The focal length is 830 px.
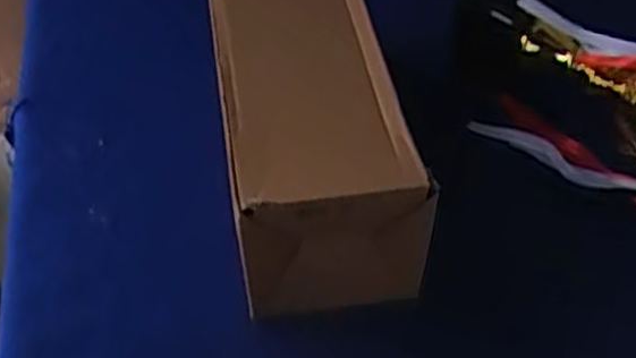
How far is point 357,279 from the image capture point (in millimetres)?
502

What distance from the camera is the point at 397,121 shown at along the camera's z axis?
471 mm

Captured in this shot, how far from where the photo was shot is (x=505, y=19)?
1.911 feet

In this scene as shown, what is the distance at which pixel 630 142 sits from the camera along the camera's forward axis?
0.54m

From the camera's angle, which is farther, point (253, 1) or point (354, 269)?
point (253, 1)

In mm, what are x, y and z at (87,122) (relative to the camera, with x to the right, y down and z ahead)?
(-161, -40, 590)

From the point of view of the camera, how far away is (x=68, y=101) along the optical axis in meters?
0.62

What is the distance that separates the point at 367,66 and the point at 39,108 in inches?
9.88

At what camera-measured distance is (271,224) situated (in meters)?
0.43

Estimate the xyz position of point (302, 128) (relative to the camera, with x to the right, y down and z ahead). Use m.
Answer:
(-0.010, -0.031, 0.514)

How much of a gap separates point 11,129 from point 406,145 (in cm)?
31.4

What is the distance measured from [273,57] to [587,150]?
233mm

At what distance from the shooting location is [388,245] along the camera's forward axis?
0.48m

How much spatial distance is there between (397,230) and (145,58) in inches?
12.14

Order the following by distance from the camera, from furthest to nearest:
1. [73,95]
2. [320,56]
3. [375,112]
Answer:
[73,95], [320,56], [375,112]

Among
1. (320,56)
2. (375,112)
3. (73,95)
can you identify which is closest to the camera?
(375,112)

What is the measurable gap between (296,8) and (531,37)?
176 mm

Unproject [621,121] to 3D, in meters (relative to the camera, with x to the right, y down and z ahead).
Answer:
(0.201, -0.038, 0.535)

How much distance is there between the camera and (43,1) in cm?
70.6

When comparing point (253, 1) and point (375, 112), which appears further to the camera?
point (253, 1)

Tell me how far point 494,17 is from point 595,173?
0.433ft

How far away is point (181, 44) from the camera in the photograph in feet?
2.15
